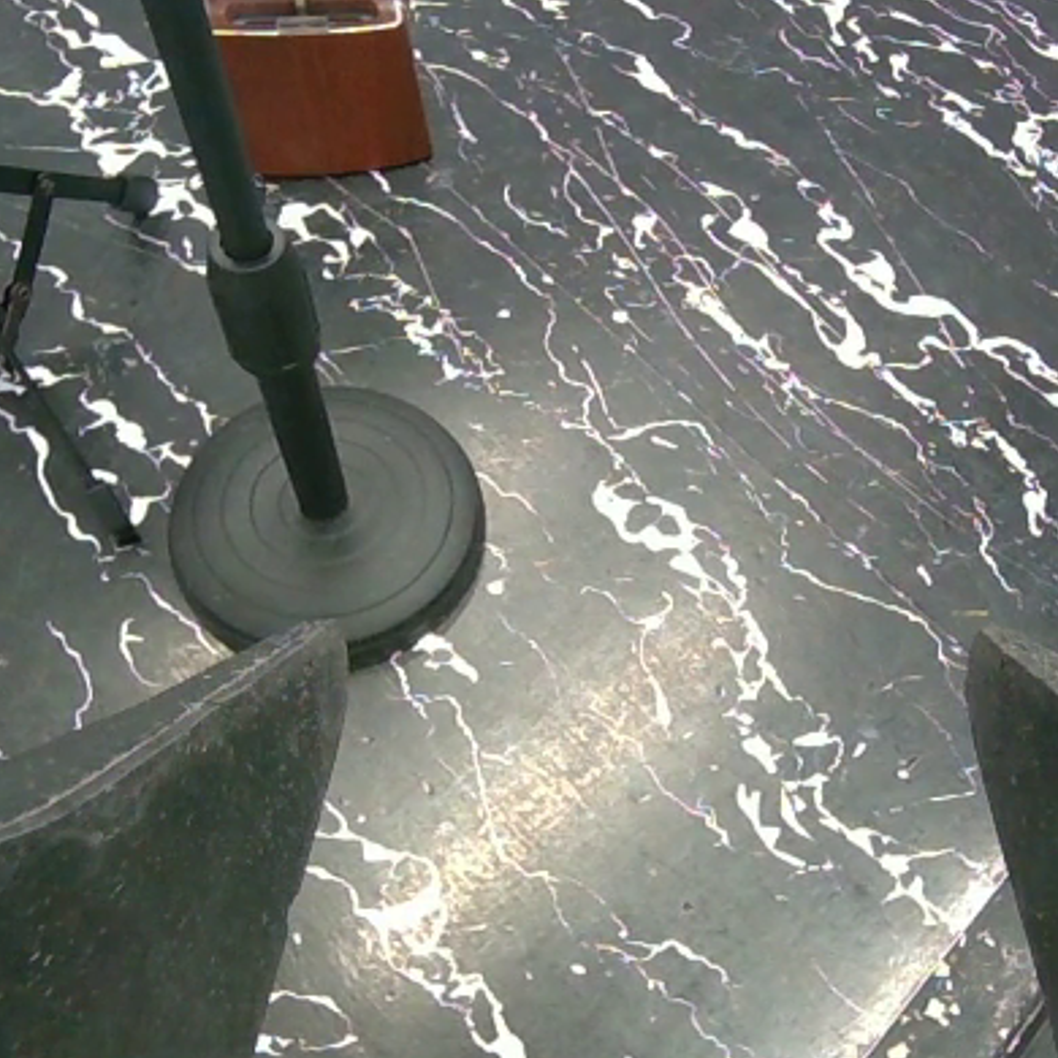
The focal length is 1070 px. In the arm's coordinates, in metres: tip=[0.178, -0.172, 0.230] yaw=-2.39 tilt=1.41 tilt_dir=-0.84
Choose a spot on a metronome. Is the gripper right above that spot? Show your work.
Metronome: at (318, 74)
Going straight down, the gripper lands at: (560, 925)
Error right in the picture ≈ -0.121 m
Error up in the picture ≈ 0.317 m
Picture right, in the arm's axes = (cos(yaw), sin(yaw)) = (cos(-2.39), sin(-2.39)) = (-0.731, -0.683)
Picture up, in the arm's axes = (-sin(yaw), cos(yaw)) = (0.683, -0.731)
Move = error right · picture right + error up · picture up = -0.121 · (-0.731, -0.683) + 0.317 · (0.683, -0.731) = (0.305, -0.149) m
New position = tip + move = (0.178, -0.172) + (0.305, -0.149) = (0.483, -0.321) m
Distance to move = √(0.305² + (-0.149)²) = 0.339 m
Lined up (within 0.02 m)? 0.339 ≥ 0.02, so no
